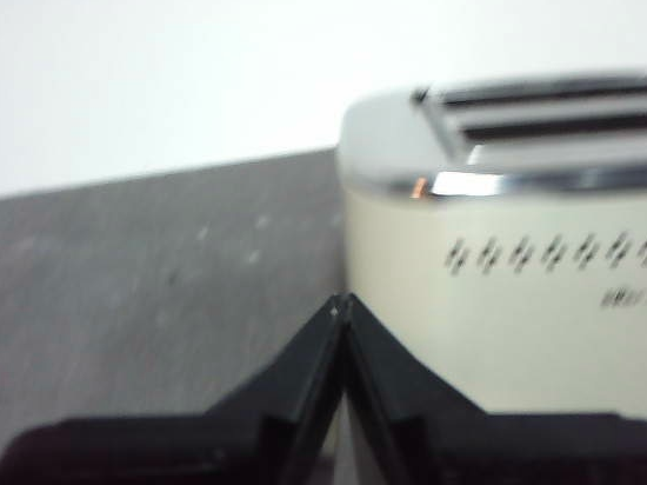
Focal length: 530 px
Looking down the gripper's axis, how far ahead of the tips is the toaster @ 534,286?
8.6 cm
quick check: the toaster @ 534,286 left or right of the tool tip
right
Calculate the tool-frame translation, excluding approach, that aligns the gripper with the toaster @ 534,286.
right by 8.1 cm, down by 4.1 cm
